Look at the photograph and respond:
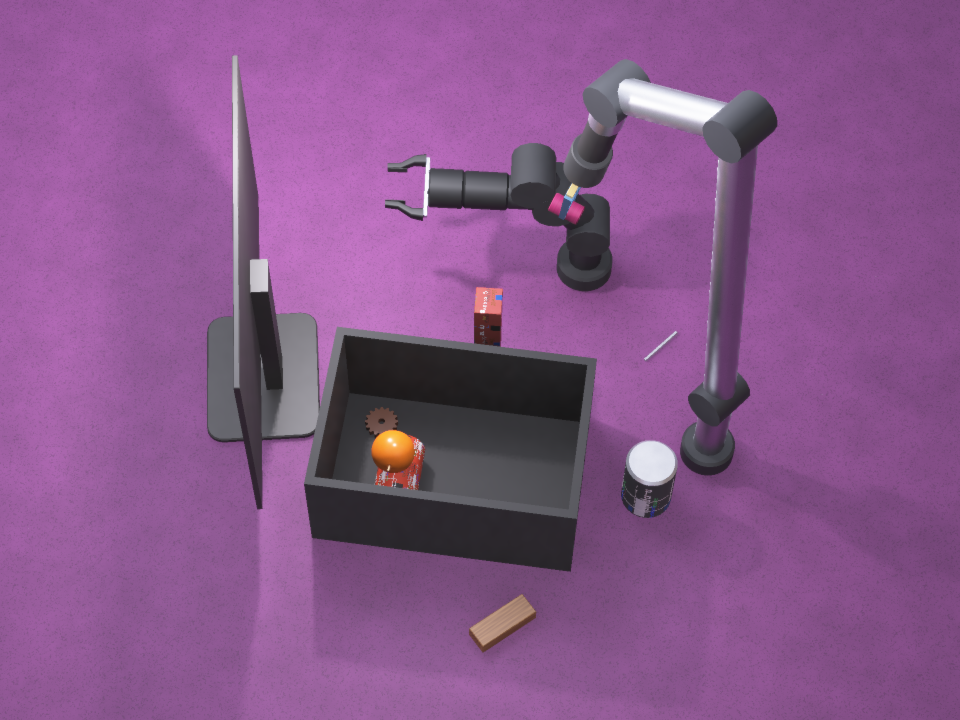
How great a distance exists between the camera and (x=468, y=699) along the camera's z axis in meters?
2.72

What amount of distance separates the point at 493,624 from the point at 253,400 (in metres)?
0.46

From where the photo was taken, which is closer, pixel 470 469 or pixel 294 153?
pixel 470 469

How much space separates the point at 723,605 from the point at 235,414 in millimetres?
780

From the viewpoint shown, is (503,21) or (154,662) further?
(503,21)

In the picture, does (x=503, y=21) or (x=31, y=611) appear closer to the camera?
(x=31, y=611)

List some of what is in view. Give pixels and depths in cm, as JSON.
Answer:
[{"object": "can", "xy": [649, 478], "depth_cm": 278.0}, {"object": "cylinder", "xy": [572, 211], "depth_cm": 275.4}]

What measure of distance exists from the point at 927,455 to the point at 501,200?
74.4 centimetres

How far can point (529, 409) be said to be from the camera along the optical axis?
2.94 m

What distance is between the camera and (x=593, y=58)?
3322 mm

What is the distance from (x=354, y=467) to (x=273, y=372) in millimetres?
188

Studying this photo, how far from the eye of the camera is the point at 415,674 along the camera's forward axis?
274.0 cm

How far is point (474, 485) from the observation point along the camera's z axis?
2892 millimetres

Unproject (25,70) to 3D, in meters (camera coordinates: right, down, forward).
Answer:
(-0.767, -0.489, 3.298)

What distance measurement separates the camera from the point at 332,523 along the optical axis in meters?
2.80

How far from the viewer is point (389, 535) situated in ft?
9.20

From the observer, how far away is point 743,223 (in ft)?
7.98

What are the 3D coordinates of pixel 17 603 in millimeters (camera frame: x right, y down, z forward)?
(-661, 348, 2791)
